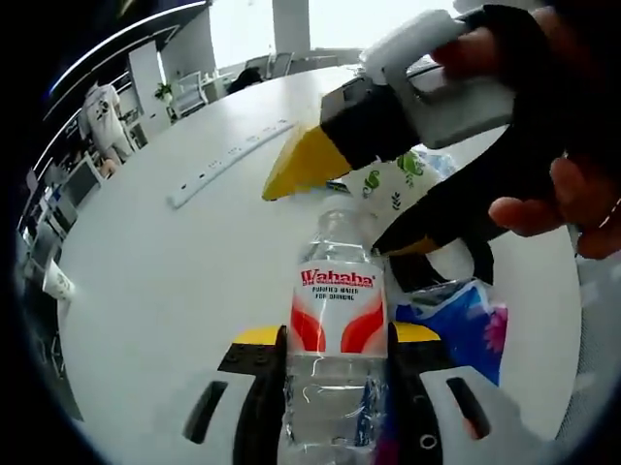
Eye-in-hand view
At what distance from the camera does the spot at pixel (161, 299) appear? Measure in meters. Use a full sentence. The spot at pixel (161, 299) lies at roughly 0.145 m from the camera.
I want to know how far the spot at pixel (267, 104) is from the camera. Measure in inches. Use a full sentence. The spot at pixel (267, 104) has a depth from the camera of 18.2 in.
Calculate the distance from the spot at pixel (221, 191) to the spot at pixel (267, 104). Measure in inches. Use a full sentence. The distance separating the spot at pixel (221, 191) and the spot at pixel (267, 104) is roughly 15.3 in.
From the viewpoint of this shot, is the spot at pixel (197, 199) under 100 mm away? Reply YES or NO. NO.
